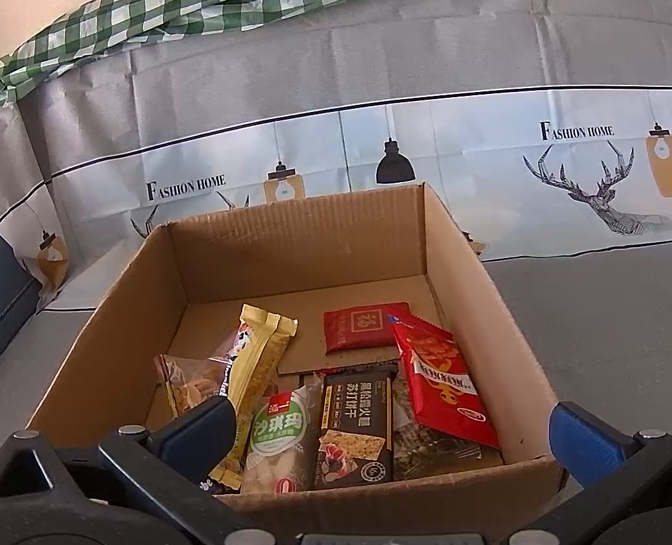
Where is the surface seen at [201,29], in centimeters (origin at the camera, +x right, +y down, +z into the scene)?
(-20.9, -36.2, 63.6)

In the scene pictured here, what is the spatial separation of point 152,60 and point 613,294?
0.718 metres

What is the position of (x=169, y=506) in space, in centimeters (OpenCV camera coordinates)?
(-2.7, 3.6, 6.6)

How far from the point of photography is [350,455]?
0.841 feet

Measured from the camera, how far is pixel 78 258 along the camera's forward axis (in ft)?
2.365

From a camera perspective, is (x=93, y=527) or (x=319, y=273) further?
(x=319, y=273)

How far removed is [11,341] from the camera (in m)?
0.564

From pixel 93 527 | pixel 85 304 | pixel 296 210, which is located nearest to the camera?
pixel 93 527

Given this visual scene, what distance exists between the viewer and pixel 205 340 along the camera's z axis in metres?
0.462

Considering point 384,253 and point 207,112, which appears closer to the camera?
point 384,253

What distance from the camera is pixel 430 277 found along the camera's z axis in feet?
1.583

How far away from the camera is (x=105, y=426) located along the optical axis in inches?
12.44

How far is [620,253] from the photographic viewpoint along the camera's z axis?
0.525 m

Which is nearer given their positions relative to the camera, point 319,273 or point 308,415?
point 308,415

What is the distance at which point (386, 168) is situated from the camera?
0.700 metres

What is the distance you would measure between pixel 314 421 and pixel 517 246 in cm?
40.2

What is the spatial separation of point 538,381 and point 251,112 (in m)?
0.608

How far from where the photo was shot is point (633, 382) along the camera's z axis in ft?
1.104

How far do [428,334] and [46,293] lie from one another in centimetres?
63.2

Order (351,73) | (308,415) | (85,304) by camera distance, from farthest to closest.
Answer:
(351,73) → (85,304) → (308,415)

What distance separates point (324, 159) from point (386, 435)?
1.678 ft

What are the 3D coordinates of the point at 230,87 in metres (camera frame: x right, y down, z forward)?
(-0.163, -0.279, 0.680)

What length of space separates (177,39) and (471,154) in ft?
1.593
